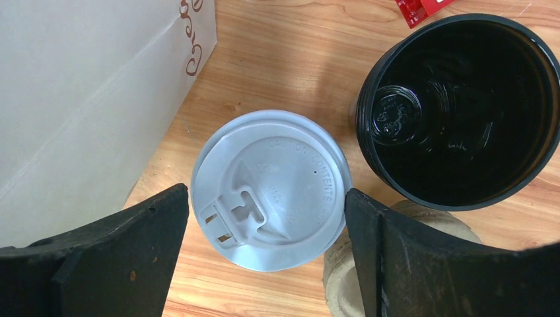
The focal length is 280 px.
How far is the surface at (x=170, y=46) to the surface at (x=309, y=187) in centimeters? Reply in plain English.
Answer:
Estimated: 11.1 cm.
Give me the range from the camera to the surface at (x=336, y=184). Report lengths in centimeters. Reply in plain English.
Answer:
It's about 14.3 cm away.
Along the viewing direction, how far away is the surface at (x=309, y=187) in centimeters? Reply in plain English.
Answer:
The depth is 14.4 cm.
Which is farther away in this picture, the surface at (x=284, y=142) or the surface at (x=265, y=55)? Reply in plain English.
Answer:
My answer is the surface at (x=265, y=55).
